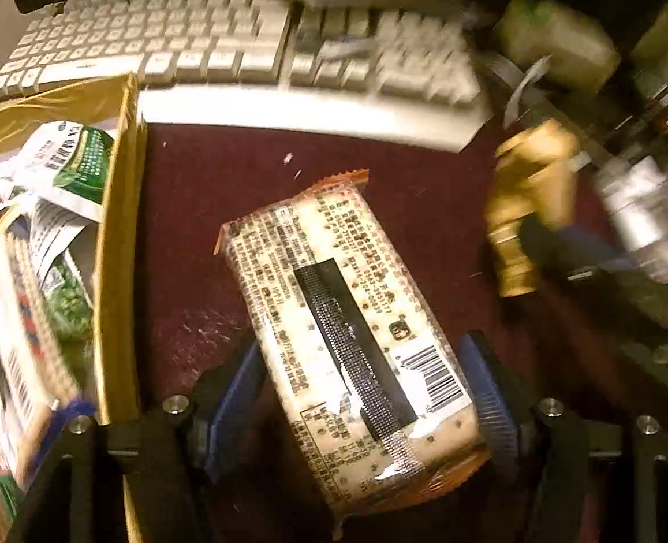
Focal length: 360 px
Query: What's the difference between how far pixel (308, 169) is and how far pixel (364, 259) is from the camera, in meters? Round it.
Result: Around 0.07 meters
Query: Camera distance of pixel (187, 272), in meters? Round it.
Result: Around 0.16 meters
Query: Can you tell me which is farther away, pixel (480, 358) or pixel (586, 15)?
Result: Pixel (586, 15)
